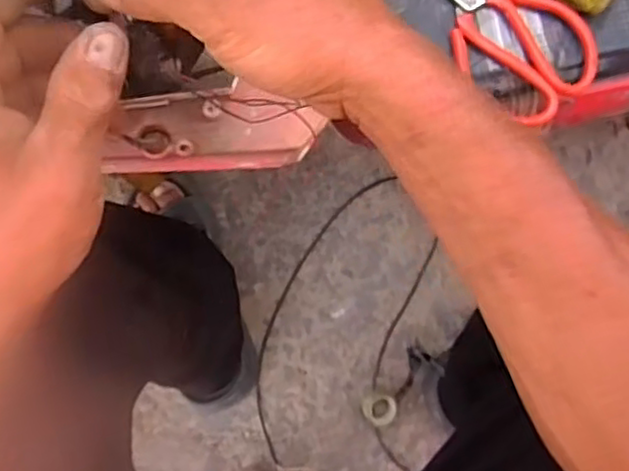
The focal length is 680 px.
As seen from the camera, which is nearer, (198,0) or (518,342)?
(198,0)

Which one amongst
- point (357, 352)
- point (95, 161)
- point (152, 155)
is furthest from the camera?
point (357, 352)

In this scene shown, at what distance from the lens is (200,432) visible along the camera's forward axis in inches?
33.79

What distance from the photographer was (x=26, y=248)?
10.39 inches

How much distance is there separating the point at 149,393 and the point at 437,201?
2.190 feet

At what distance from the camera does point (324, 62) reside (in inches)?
9.91

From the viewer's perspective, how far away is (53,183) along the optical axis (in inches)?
10.20

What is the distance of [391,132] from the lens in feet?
0.886

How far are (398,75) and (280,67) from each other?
0.044 metres

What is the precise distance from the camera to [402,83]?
0.250 metres

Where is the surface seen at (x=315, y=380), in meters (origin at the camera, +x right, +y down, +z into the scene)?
(0.003, 0.171, 0.856)

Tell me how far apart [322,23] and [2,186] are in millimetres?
131

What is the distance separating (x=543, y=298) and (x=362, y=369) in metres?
0.595

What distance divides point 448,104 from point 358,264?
616 mm

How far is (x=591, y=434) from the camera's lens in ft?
0.910

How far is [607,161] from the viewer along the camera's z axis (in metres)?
0.852

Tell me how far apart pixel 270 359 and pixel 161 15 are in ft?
2.106

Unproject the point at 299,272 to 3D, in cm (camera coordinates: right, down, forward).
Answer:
(-1.7, 4.3, 87.1)

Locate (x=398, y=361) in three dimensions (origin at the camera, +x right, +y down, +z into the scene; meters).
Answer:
(0.102, 0.148, 0.840)

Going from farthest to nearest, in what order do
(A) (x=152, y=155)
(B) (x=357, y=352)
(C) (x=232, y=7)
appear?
1. (B) (x=357, y=352)
2. (A) (x=152, y=155)
3. (C) (x=232, y=7)

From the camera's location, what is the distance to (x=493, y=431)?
39.4cm

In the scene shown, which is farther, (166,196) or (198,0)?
(166,196)

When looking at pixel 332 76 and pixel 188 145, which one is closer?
pixel 332 76
